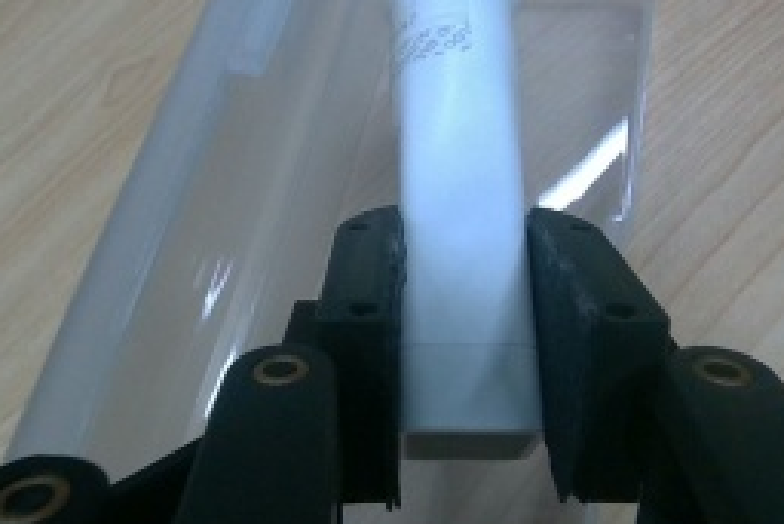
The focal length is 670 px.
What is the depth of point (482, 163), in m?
0.104
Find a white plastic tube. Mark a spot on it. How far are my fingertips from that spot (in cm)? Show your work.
Where the fingertips would meet: at (458, 289), depth ≈ 11.4 cm
White plastic tube: at (470, 390), depth ≈ 9.1 cm
Ahead = object depth - fingertip depth = 9.1 - 11.4 = -2.3 cm
Right of the fingertips ≈ 0.0 cm
Down from the fingertips ≈ 1.2 cm
Straight-line distance = sqrt(ahead^2 + right^2 + down^2) = sqrt((-2.3)^2 + 0.0^2 + 1.2^2) = 2.6 cm
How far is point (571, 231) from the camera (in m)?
0.097
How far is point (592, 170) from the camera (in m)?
0.154
